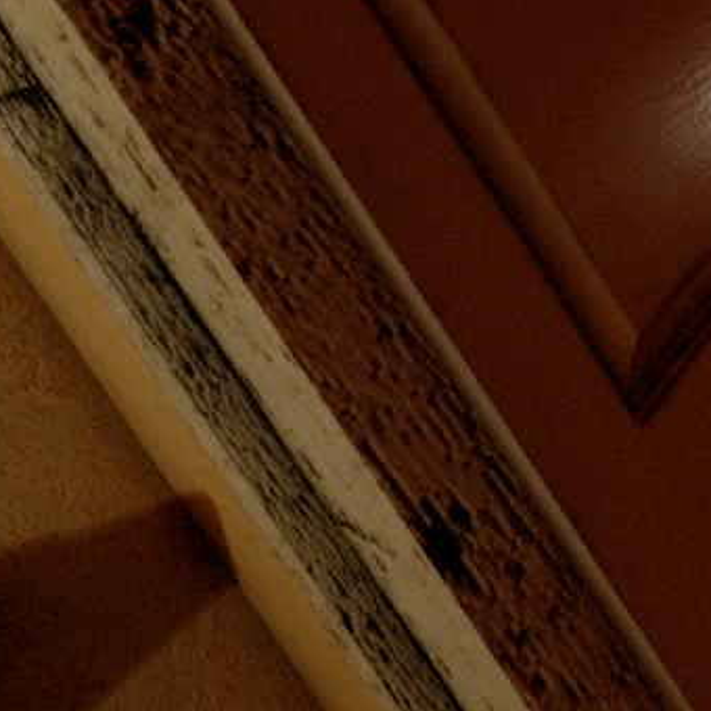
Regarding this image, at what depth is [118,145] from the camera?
0.60m

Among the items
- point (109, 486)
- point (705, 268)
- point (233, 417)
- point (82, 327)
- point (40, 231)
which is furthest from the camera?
point (109, 486)

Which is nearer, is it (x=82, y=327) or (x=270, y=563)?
(x=270, y=563)

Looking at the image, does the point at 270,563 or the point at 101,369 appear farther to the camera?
the point at 101,369

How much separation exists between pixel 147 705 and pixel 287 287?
78 centimetres

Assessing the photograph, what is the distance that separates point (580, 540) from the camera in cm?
61

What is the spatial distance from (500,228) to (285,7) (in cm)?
29

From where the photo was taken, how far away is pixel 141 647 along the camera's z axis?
43.7 inches

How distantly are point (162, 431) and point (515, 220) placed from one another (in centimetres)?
59

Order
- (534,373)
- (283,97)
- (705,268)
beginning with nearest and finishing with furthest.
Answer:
(283,97), (534,373), (705,268)

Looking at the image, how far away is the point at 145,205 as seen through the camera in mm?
625

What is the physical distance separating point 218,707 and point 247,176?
2.85 feet

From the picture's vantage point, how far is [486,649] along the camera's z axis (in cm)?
59

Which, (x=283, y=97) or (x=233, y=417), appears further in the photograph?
(x=233, y=417)

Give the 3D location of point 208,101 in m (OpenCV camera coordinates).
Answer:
(-0.12, -0.22, 0.57)

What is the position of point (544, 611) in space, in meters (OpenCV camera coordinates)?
(0.17, 0.22, 0.62)

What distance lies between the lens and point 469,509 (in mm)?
607

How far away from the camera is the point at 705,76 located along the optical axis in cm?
89

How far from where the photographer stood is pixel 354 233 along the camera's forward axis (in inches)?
24.0

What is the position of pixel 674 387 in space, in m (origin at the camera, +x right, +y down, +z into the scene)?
(0.35, 0.04, 0.71)

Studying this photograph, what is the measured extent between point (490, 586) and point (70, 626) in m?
0.71

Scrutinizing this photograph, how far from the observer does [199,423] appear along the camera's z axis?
70 centimetres

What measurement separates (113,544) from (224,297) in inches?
25.4
